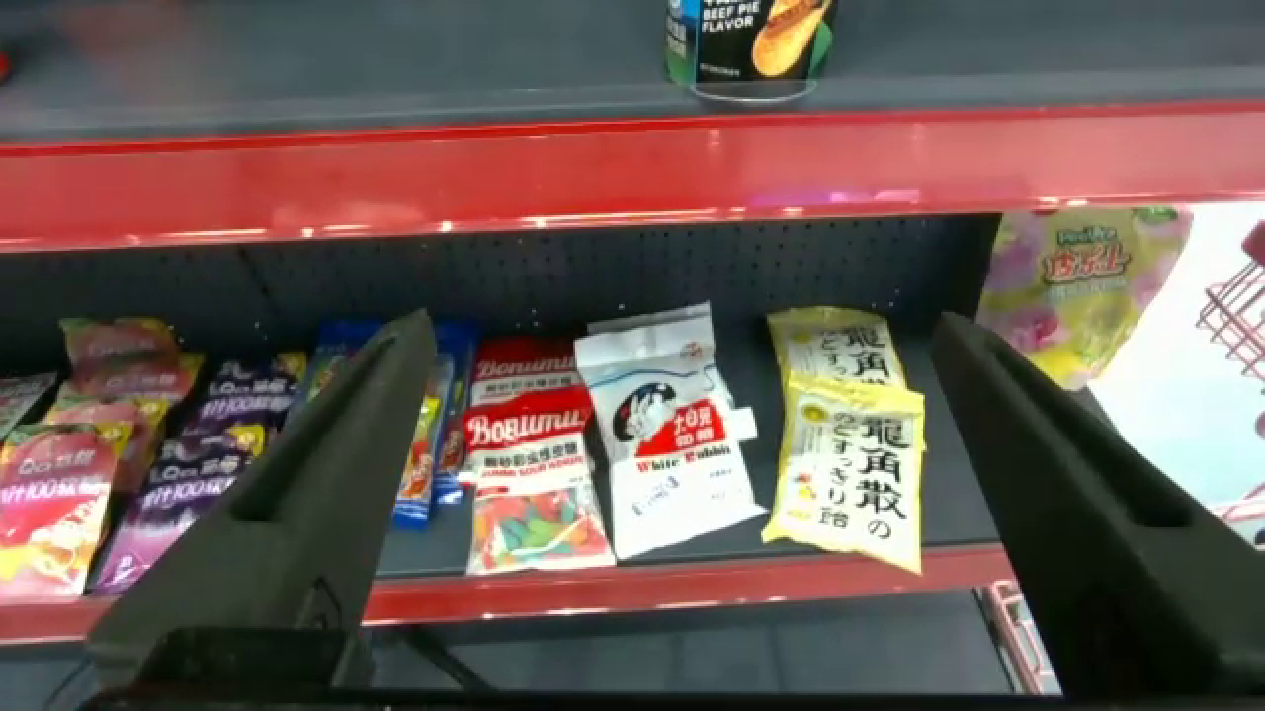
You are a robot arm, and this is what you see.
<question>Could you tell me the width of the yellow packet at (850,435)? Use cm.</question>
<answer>That'd be about 12.7 cm.</answer>
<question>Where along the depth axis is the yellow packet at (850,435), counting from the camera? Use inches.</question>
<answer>Approximately 24.8 in.</answer>
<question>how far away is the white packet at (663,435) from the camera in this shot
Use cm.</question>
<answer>That's 61.1 cm.</answer>
